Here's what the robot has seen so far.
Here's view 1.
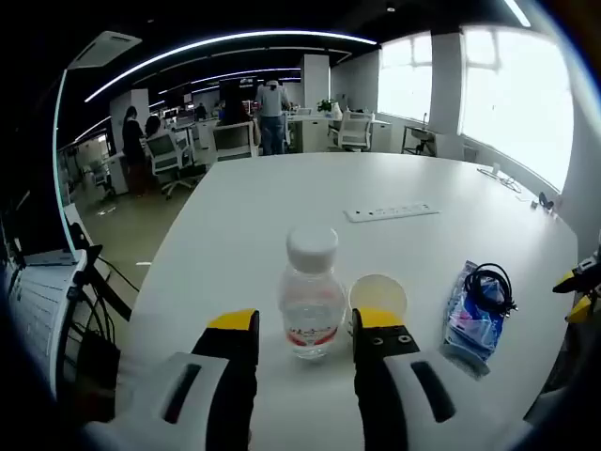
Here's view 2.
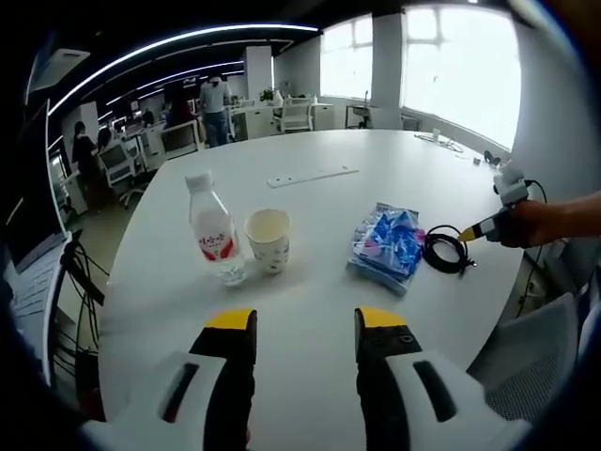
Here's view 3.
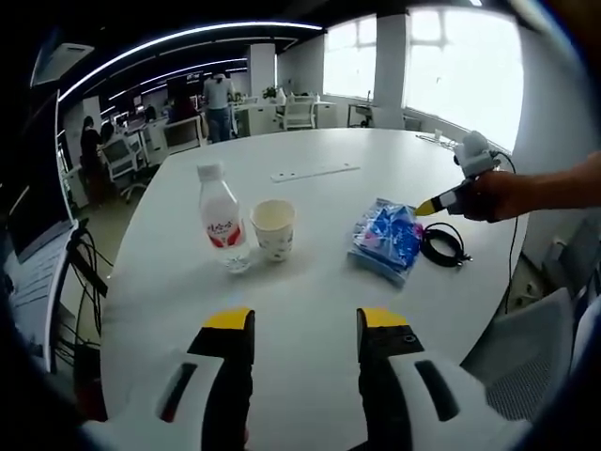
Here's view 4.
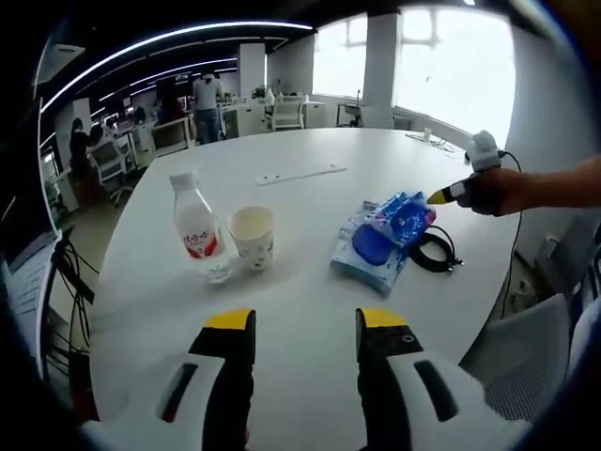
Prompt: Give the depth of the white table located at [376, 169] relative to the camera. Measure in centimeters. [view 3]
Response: 62.7 centimetres.

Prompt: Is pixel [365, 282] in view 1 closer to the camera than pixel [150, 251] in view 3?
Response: Yes.

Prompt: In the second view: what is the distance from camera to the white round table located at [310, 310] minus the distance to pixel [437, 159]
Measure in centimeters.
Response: -56.7 centimetres.

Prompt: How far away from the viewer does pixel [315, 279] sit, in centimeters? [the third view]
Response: 28.9 centimetres.

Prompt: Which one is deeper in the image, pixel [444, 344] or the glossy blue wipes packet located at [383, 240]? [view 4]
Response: The glossy blue wipes packet located at [383, 240].

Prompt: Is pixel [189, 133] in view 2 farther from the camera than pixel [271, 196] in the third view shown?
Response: Yes.

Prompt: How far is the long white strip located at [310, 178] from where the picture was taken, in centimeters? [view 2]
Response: 56.2 centimetres.

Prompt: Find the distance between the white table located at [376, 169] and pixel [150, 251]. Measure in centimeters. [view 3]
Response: 68.3 centimetres.

